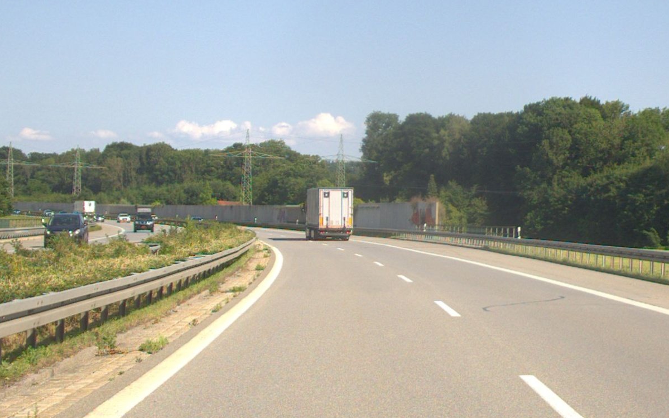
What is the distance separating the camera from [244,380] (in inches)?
709

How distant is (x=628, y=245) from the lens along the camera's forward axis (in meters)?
60.7

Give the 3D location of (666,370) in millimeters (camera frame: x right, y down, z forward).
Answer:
(3323, 1610, 19025)

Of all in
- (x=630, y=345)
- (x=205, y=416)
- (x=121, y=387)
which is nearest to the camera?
(x=205, y=416)

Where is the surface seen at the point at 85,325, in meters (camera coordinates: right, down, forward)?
(-2.94, 1.36, 22.63)

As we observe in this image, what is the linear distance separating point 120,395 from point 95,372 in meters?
2.81

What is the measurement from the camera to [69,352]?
20484 mm

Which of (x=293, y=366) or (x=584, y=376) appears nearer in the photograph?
(x=584, y=376)

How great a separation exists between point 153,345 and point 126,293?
3.24 feet

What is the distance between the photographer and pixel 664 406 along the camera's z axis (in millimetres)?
15521

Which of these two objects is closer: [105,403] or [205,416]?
[205,416]

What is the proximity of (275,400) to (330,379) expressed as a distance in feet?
7.14

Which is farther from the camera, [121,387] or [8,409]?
[121,387]

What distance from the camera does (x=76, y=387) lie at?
57.5 feet

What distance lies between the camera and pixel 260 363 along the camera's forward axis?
19.8 meters

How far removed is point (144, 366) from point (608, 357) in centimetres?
508

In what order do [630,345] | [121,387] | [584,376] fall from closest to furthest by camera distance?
[121,387]
[584,376]
[630,345]

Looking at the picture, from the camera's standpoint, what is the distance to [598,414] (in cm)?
1481

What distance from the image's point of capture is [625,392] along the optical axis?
16860mm

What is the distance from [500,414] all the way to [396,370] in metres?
4.28

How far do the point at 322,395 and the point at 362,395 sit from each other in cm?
39

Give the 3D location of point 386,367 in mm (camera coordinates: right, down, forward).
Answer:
(541, 1622, 19668)

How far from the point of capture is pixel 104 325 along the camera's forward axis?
2430 centimetres
